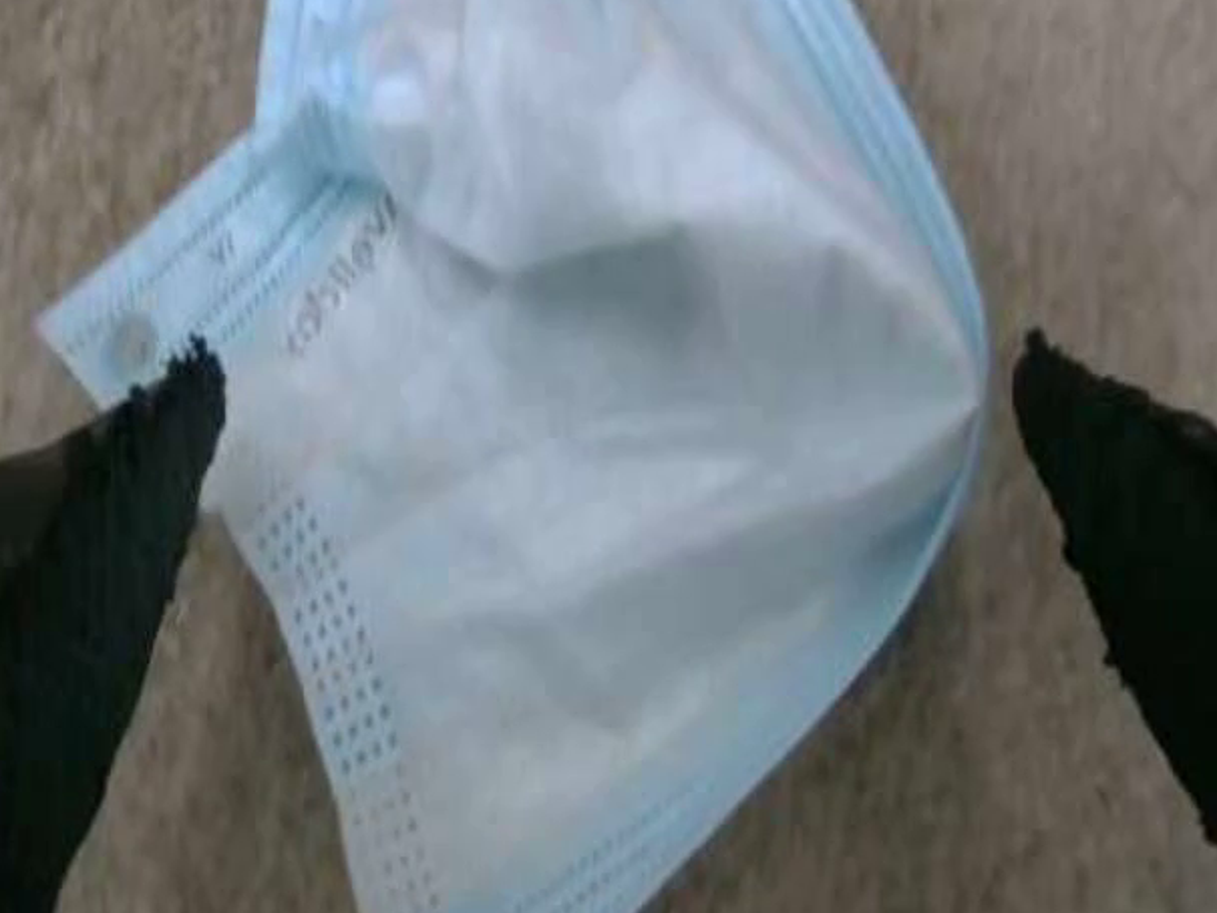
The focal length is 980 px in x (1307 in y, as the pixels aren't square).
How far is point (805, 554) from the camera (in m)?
0.13
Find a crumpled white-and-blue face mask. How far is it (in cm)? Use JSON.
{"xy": [588, 433], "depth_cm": 13.2}
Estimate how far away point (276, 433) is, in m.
0.14
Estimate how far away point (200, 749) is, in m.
0.13
